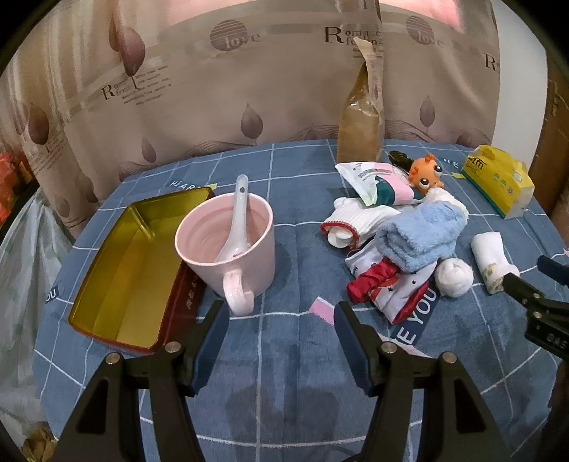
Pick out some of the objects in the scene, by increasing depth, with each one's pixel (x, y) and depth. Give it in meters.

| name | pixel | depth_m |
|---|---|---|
| white rolled sock | [454, 277] | 0.169 |
| blue towel | [415, 238] | 0.171 |
| red and white cloth | [395, 293] | 0.174 |
| white rolled sock | [351, 223] | 0.218 |
| pink mug | [201, 235] | 0.223 |
| white spoon | [236, 243] | 0.229 |
| white rolled sock | [435, 194] | 0.236 |
| orange toy | [425, 174] | 0.248 |
| gold box | [136, 293] | 0.248 |
| brown paper bag | [361, 135] | 0.301 |

